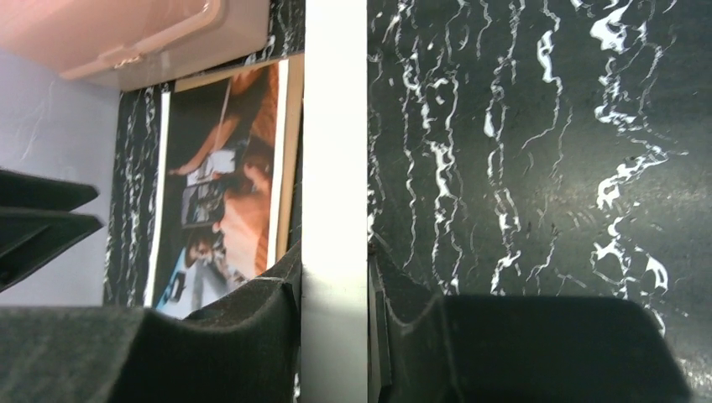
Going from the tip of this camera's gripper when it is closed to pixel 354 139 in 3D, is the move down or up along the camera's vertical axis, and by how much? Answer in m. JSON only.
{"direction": "up", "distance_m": 0.039}

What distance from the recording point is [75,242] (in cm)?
30.6

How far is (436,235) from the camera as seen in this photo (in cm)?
39.5

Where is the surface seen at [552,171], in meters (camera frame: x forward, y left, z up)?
(0.344, -0.187, 0.032)

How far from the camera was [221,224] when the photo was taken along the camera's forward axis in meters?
0.56

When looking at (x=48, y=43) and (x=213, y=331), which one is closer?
(x=213, y=331)

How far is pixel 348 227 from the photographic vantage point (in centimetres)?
11.6

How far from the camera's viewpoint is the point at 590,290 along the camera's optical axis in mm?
319

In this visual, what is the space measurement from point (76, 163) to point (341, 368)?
2.712ft

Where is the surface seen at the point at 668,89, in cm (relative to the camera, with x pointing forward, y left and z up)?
(30.6, -26.5, 9.8)

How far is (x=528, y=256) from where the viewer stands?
347 mm

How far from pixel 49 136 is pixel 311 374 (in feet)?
2.69

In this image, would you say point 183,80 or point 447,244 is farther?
point 183,80

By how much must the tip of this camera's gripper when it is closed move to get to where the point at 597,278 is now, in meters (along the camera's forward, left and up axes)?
(0.168, -0.220, -0.047)

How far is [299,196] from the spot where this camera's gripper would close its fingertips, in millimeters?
353

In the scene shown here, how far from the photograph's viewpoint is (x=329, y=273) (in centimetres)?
11.5

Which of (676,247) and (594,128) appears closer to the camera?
(676,247)

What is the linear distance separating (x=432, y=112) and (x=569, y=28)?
15.1 cm

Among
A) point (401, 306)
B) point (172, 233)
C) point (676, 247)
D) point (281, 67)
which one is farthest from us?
point (172, 233)

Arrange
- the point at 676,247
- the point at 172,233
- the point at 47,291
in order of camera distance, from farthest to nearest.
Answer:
the point at 47,291 > the point at 172,233 > the point at 676,247

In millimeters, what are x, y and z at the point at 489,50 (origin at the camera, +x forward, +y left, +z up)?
(386, -141, 165)

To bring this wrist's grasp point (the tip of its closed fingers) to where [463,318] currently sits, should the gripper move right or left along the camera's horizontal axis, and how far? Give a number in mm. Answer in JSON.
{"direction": "right", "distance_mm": 18}

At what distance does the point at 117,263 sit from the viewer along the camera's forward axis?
0.71m

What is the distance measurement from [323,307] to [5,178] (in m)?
0.40

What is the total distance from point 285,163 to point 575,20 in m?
0.37

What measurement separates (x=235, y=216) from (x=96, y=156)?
0.42 meters

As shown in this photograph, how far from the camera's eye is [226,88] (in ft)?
1.94
